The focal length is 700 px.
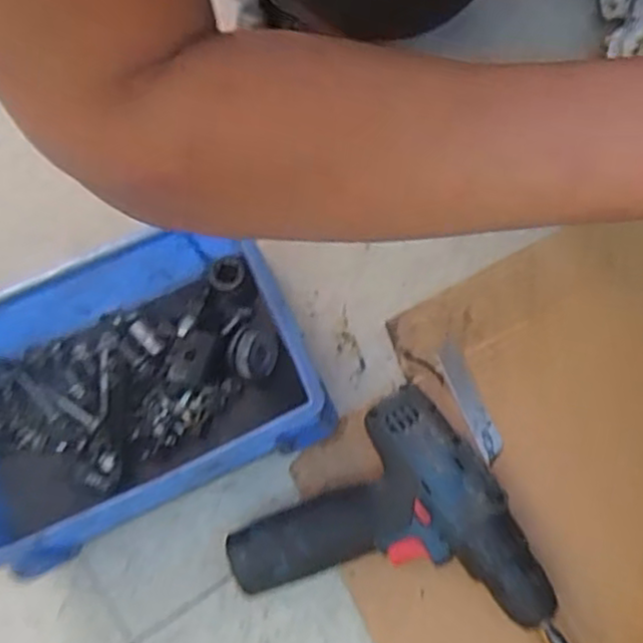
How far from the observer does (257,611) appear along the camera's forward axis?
504 millimetres

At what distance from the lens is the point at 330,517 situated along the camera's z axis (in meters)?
0.465

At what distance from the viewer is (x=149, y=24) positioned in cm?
23.9

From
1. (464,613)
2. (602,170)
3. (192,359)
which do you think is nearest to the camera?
(602,170)

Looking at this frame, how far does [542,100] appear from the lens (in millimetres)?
249

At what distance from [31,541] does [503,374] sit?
0.331m

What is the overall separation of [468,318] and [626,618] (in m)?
0.246

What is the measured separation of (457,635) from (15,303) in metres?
0.381

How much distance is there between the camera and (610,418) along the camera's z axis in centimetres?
50.2

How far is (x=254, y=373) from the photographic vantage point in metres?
0.497

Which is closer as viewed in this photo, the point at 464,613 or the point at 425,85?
the point at 425,85

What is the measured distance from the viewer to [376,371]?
53.7cm

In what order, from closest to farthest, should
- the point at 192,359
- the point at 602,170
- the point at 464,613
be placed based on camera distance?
1. the point at 602,170
2. the point at 464,613
3. the point at 192,359

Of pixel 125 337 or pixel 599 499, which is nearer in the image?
pixel 599 499

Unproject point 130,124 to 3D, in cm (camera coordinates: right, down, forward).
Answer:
(-6.3, -6.6, 25.4)

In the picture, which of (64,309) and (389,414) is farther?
(64,309)

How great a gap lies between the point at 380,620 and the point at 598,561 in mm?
162

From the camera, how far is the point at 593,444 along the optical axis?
0.500 metres

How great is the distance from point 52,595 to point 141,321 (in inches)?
8.08

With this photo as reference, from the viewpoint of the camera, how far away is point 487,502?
1.481 ft

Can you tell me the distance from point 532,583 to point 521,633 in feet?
0.177

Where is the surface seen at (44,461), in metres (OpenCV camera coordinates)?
(-0.195, 0.102, 0.535)

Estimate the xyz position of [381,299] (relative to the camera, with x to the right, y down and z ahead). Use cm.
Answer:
(4.9, -1.7, 55.5)
